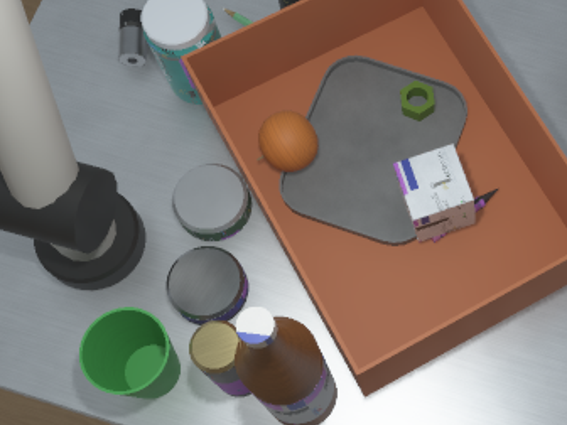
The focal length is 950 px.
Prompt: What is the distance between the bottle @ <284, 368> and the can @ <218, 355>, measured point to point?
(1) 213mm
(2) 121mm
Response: (2)

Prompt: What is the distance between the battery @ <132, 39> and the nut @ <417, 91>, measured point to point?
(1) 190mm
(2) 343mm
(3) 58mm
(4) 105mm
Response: (2)

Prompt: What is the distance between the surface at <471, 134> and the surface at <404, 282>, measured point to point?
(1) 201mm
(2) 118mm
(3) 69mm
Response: (1)

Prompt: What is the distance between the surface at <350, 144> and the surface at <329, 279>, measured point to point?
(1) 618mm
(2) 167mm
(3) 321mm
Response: (2)

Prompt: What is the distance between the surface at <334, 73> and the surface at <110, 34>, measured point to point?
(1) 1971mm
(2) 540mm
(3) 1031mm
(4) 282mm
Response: (4)

